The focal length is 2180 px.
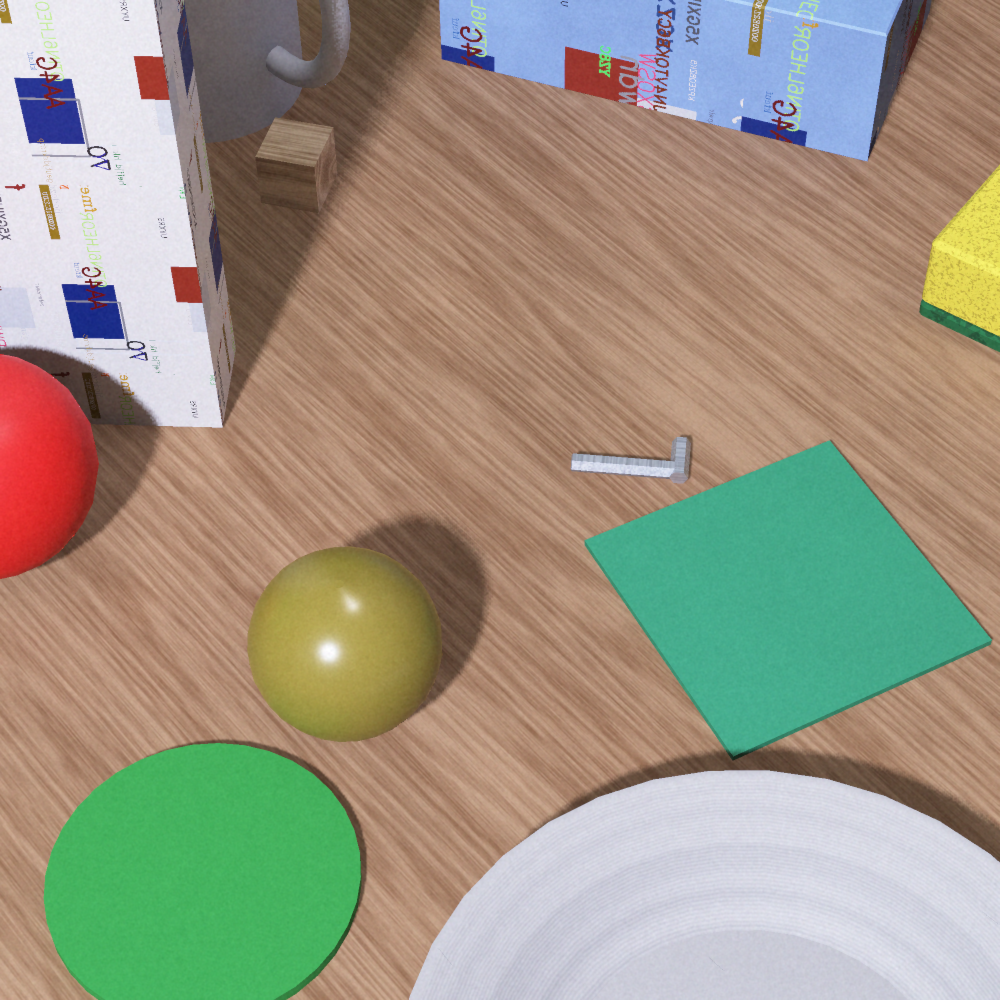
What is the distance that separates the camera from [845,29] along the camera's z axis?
0.771 m

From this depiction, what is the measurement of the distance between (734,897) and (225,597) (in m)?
0.188

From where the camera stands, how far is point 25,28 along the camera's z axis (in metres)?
0.604

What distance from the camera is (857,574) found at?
0.684 m

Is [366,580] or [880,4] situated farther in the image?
[880,4]

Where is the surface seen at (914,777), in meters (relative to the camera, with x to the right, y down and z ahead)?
(0.121, 0.081, 0.639)

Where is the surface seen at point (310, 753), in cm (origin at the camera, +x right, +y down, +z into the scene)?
(-5.6, 7.5, 64.6)

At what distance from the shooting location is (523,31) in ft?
2.709

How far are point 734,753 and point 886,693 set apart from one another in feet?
0.173

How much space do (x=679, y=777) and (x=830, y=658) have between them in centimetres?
7.6

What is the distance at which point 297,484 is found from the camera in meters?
0.713

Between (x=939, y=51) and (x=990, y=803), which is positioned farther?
(x=939, y=51)

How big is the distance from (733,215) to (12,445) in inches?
11.26

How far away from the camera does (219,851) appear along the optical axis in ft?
2.036

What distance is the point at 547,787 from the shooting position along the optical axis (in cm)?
63.8

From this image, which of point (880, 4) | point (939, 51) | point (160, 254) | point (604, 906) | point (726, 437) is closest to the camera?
point (604, 906)

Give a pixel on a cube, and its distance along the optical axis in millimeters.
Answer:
(296,165), 781 millimeters

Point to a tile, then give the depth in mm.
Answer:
(784,598), 678 mm

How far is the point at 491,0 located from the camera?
0.820m
